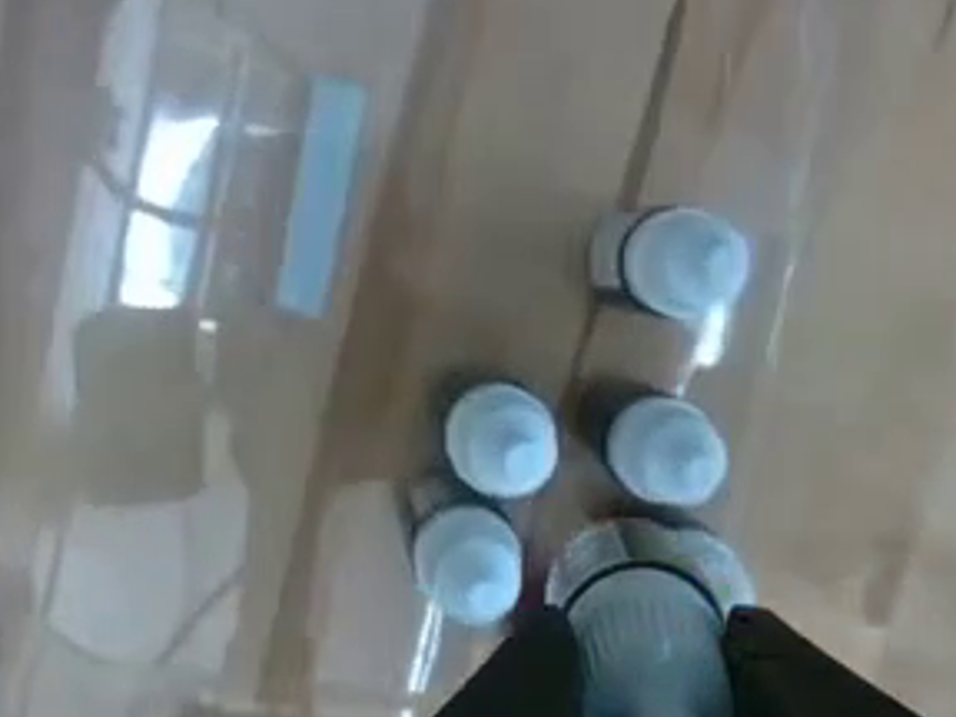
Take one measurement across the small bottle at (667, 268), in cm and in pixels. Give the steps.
Actual size ≈ 1.7 cm
Edges: (653, 312), (688, 208)
Size in the image = √((688 − 653)² + (312 − 208)²) = 110 px
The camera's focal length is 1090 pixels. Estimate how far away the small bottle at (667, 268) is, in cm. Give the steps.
Depth = focal length × actual size / size in the image = 1090 × 1.7 / 110 = 16.8 cm
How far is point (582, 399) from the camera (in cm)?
21.3
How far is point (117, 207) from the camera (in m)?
0.187
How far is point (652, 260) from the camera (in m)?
0.173
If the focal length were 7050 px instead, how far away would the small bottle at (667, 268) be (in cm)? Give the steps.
Depth = focal length × actual size / size in the image = 7050 × 1.7 / 110 = 109.0 cm
